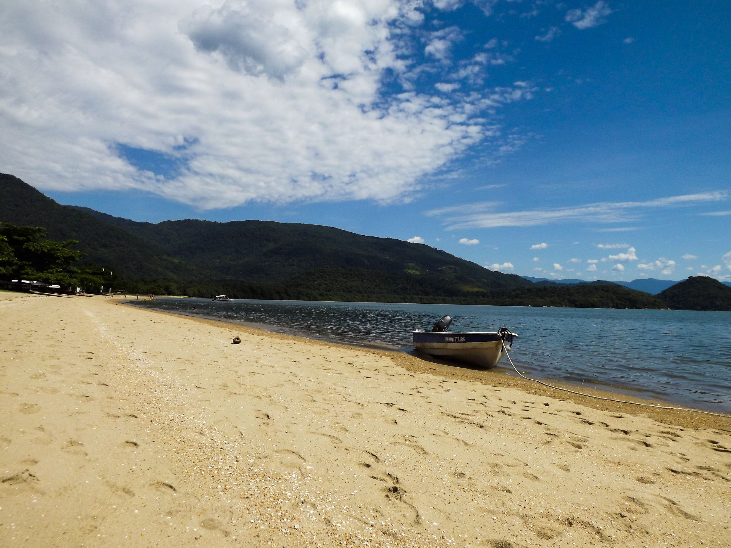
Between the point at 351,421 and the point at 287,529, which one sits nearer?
the point at 287,529

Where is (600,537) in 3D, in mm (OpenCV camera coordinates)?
(2244, 2513, 3299)

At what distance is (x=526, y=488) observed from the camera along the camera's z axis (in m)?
4.10

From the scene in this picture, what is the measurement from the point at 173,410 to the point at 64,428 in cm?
138

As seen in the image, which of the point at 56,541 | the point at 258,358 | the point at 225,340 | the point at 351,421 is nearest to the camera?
the point at 56,541

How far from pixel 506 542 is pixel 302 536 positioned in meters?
1.81

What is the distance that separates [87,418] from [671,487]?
7.81 meters

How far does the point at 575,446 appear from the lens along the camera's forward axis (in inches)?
224

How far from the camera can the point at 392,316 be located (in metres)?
60.2

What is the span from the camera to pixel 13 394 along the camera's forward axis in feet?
17.3

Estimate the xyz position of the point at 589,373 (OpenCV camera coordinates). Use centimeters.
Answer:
(1004, 445, 1552)

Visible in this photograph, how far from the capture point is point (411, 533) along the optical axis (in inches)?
121

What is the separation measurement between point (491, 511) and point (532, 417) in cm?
443

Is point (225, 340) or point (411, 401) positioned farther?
point (225, 340)

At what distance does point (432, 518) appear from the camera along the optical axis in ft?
10.9

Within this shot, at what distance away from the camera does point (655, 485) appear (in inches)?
177

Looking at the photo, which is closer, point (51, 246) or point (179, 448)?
point (179, 448)

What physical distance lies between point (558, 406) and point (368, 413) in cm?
560

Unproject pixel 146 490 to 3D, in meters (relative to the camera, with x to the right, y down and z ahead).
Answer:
(-2.07, 2.05, 3.27)

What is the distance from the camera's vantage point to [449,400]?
8.22 meters

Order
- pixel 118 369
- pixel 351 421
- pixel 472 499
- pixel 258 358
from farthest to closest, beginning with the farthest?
pixel 258 358 → pixel 118 369 → pixel 351 421 → pixel 472 499

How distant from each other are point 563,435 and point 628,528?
2.92m

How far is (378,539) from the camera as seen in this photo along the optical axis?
9.62 feet
